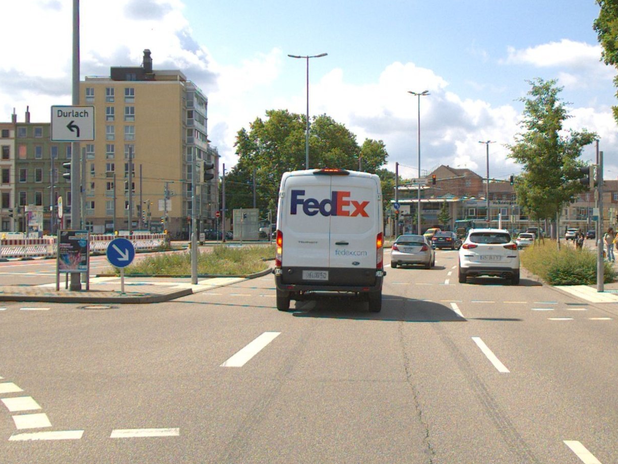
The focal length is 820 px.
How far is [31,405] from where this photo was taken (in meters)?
7.16

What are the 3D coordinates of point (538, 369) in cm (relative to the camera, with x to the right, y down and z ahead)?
(259, 148, 913)

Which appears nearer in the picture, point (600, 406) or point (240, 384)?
point (600, 406)

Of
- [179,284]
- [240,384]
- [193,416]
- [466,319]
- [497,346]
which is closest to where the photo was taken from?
[193,416]

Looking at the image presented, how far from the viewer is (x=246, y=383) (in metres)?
8.39

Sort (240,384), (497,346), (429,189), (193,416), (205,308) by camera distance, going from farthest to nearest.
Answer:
1. (429,189)
2. (205,308)
3. (497,346)
4. (240,384)
5. (193,416)

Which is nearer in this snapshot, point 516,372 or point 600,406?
point 600,406

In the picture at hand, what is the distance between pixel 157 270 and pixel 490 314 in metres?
13.6

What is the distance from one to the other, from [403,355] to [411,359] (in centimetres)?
25

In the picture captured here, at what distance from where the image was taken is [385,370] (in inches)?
361

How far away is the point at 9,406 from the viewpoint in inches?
280

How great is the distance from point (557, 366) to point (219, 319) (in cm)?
633

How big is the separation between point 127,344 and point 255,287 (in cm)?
1125

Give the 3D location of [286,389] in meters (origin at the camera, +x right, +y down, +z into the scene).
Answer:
(-0.21, 1.45, 8.00)

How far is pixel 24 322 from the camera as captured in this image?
43.9ft

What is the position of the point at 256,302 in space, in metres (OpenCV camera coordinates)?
(-1.09, 1.42, 17.36)

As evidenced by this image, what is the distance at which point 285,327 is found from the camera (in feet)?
42.2

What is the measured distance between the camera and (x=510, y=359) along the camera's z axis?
388 inches

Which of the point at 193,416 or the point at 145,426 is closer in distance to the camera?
the point at 145,426

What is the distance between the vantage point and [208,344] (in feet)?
36.0

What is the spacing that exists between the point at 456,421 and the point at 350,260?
770 cm

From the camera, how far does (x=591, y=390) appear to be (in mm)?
7941

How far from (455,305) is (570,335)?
16.5 feet
